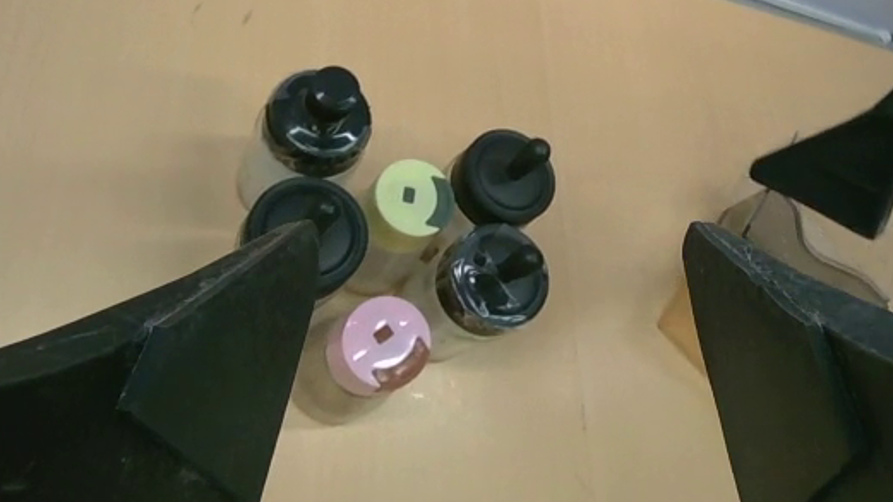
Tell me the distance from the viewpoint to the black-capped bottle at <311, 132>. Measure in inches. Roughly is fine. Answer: 14 in
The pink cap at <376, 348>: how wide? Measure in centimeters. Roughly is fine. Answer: 5 cm
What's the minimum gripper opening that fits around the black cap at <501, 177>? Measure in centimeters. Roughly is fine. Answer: 7 cm
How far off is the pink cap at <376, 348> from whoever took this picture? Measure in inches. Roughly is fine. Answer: 13 in
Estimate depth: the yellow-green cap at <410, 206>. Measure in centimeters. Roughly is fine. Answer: 37 cm
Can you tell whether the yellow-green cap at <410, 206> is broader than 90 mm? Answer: no
